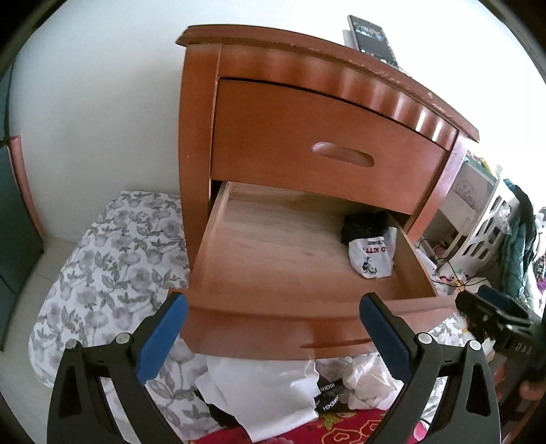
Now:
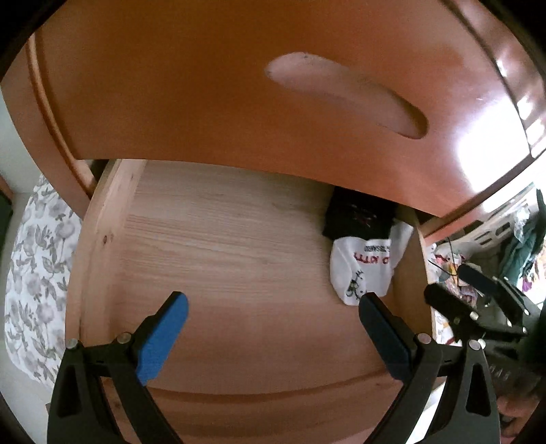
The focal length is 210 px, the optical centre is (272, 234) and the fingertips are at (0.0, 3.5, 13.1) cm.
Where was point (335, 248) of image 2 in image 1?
[350, 246]
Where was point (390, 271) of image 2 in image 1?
[389, 256]
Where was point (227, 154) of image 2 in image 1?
[290, 182]
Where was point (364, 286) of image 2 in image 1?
[373, 266]
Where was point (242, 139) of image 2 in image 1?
[299, 176]
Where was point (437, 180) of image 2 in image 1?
[395, 187]
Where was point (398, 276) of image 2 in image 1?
[396, 262]
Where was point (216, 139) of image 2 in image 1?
[285, 174]
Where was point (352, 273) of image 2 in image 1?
[363, 259]
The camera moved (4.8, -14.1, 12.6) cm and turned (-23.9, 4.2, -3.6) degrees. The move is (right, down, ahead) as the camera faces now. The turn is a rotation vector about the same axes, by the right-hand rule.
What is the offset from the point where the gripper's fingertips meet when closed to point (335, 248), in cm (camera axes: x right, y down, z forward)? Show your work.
Same point in image 1: (350, 246)
Lens distortion: small
With the camera's turn undone = (350, 246) rotated by (23.9, -4.2, 3.6) degrees = (339, 161)
Shift in y = 161 - 248 = -87 px
Pixels from centre = 161 - 234 = -73 px
Depth = (focal length · move down - pixels from centre · move ahead) / shift = (210 · (-14.1) - (-73) · 12.6) / (-87) = (-2961 - (-919.8)) / (-87) = -2041.2 / (-87) = 23.5 cm
Right of the camera ≈ 7.3 cm
Down from the camera ≈ 1.6 cm
From the fingertips = (right, down, depth) - fingertips = (7.3, 1.6, 23.5) - (0.0, 3.5, 13.1) = (7.3, -1.9, 10.4) cm
Between the fingers? no
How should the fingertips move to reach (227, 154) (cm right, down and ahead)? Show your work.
Same point in image 1: (290, 182)
Lens distortion: small
With the camera's turn undone = (290, 182) rotated by (23.9, -4.2, 3.6) degrees = (284, 73)
Shift in y = 73 - 154 = -81 px
Pixels from centre = 73 - 234 = -161 px
Depth = (focal length · move down - pixels from centre · move ahead) / shift = (210 · (-14.1) - (-161) · 12.6) / (-81) = (-2961 - (-2028.6)) / (-81) = -932.4 / (-81) = 11.5 cm
Right of the camera ≈ -2.6 cm
Down from the camera ≈ -4.7 cm
From the fingertips = (right, down, depth) - fingertips = (-2.6, -4.7, 11.5) - (0.0, 3.5, 13.1) = (-2.6, -8.2, -1.6) cm
Between the fingers? no
